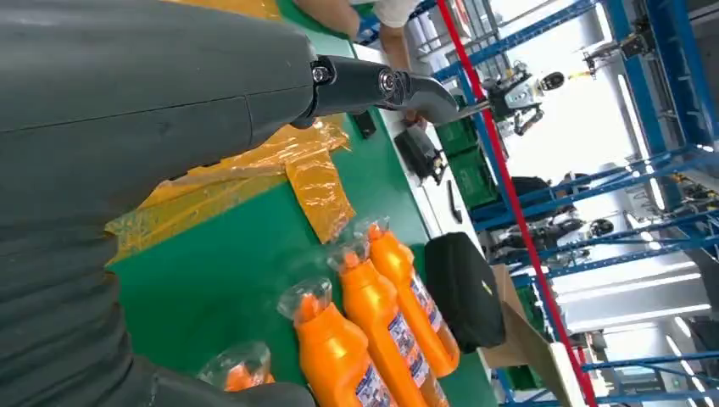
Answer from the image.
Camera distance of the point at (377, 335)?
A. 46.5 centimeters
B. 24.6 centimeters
A
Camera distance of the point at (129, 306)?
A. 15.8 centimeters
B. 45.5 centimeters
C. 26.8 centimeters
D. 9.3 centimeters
C
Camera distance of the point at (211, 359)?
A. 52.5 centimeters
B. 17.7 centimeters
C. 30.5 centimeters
C
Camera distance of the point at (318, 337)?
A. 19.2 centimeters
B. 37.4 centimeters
B
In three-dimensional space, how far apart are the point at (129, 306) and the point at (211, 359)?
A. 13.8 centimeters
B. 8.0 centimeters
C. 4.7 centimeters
B
